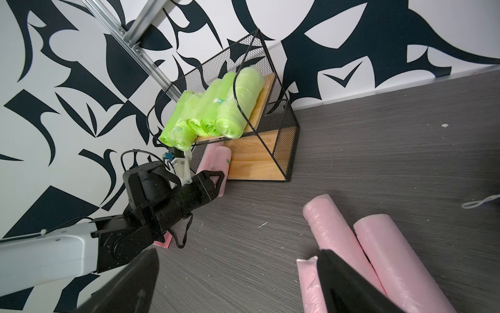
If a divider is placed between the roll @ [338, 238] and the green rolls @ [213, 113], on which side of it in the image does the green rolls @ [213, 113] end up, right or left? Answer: left
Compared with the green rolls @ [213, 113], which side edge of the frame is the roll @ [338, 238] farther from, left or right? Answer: left
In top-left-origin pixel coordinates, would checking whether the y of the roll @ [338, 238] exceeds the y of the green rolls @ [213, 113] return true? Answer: yes
